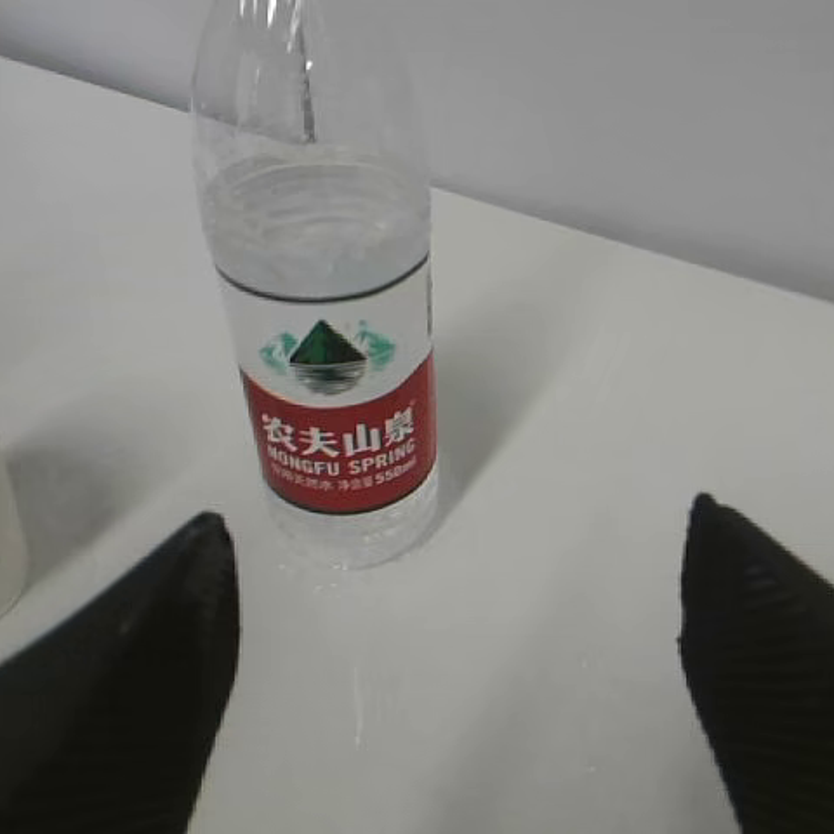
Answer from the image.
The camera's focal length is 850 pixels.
Measured left/right from the fingertips, the bottle at pixel (337, 383) sits 3.4 cm to the left.
Along where the gripper points, the separation between its tips and the bottle at pixel (337, 383) is 12.8 cm.
